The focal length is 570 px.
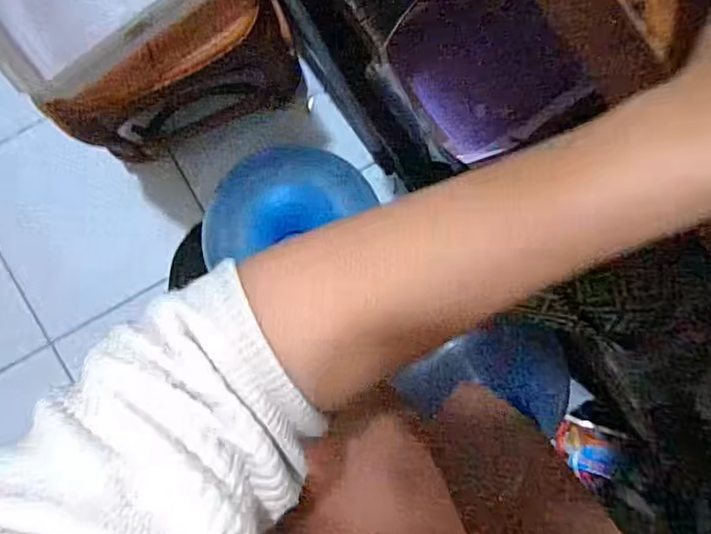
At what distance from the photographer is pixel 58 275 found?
4.040 ft

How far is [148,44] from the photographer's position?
0.55m

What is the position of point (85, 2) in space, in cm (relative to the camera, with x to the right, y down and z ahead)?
(-27.8, -27.1, 52.7)

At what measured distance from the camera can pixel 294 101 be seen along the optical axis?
112.0cm

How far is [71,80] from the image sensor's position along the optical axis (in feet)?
1.75

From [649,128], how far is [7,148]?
1.24m

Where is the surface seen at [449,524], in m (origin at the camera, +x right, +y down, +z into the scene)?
(0.051, 0.147, 0.373)

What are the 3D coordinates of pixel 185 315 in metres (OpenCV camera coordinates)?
(-0.067, 0.018, 0.220)

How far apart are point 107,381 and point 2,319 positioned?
1219 millimetres

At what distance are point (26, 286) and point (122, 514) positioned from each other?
1.22 meters

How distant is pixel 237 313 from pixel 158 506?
0.222 feet

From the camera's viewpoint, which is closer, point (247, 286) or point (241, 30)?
point (247, 286)

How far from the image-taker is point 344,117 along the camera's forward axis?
42.94 inches

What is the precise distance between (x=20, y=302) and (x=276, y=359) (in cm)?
122.6

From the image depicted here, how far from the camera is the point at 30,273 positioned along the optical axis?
3.948 feet

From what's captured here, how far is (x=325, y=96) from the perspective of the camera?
3.607ft

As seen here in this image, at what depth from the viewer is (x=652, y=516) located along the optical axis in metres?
1.08

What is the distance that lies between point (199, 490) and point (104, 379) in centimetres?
5.2

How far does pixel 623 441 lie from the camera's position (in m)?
1.11
